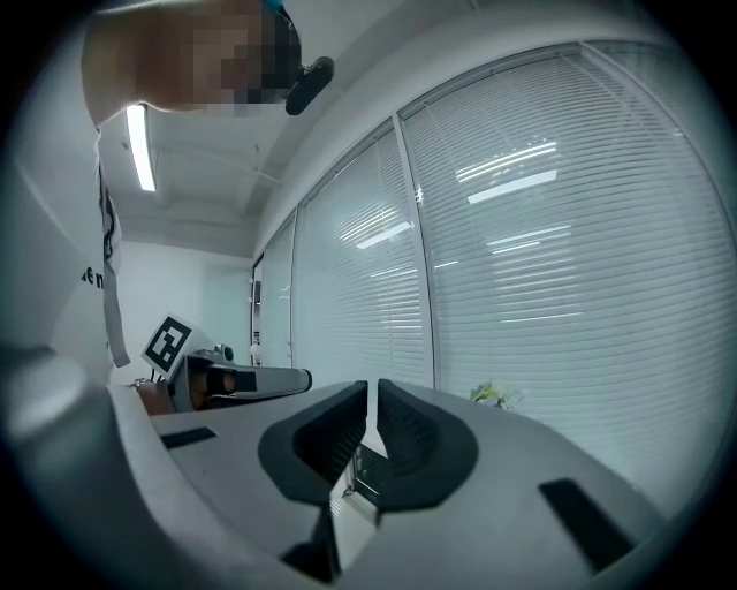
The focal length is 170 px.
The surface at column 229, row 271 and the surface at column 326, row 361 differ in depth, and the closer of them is the surface at column 326, row 361.
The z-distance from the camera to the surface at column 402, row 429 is 74mm.
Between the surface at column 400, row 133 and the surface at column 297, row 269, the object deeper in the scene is the surface at column 297, row 269.
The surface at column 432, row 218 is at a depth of 550mm.
